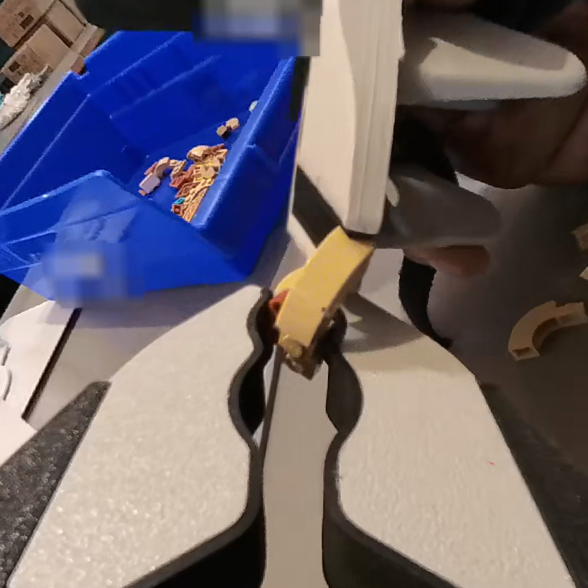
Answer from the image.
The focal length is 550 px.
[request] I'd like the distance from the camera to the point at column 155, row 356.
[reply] roughly 10.0 cm
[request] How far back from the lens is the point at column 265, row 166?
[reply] roughly 31.9 cm
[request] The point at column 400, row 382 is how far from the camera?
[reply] roughly 9.4 cm
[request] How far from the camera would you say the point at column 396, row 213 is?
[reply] roughly 14.5 cm
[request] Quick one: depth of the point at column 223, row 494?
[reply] roughly 7.2 cm
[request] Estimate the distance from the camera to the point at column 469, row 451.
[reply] roughly 7.9 cm
